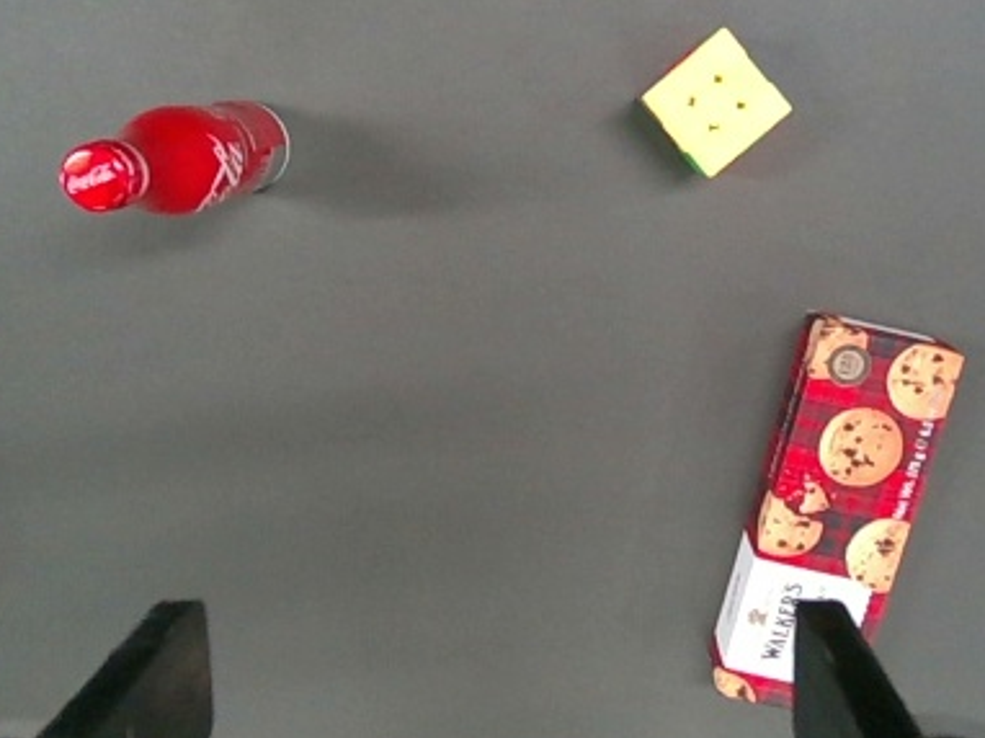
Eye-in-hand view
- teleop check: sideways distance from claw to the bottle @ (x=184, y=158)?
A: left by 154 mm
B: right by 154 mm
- A
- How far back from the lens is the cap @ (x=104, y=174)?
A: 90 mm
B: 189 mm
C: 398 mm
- C
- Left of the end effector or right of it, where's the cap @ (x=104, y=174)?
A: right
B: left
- B
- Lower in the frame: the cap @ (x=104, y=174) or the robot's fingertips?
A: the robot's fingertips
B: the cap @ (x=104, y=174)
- A
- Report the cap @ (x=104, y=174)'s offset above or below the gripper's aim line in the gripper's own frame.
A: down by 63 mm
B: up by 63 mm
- B
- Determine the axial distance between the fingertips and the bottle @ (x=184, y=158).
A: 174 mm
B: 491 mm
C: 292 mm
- C
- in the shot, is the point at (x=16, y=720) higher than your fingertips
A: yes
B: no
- B
